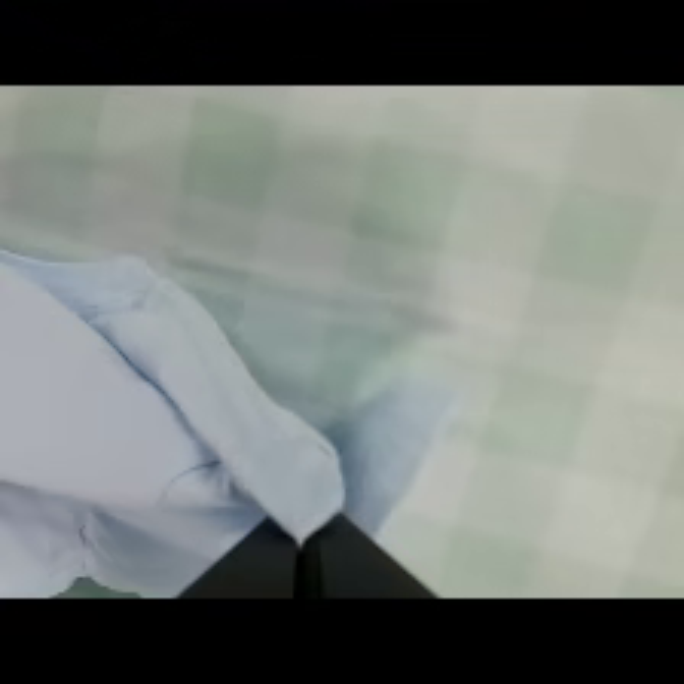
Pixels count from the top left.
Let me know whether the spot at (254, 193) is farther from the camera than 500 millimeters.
no
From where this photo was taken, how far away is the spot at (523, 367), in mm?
304 millimeters
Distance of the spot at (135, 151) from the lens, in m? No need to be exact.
0.31 meters
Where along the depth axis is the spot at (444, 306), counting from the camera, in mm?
303 millimeters
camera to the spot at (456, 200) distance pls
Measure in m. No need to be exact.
0.29 meters
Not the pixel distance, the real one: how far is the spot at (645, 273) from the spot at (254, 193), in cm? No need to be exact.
17 centimeters
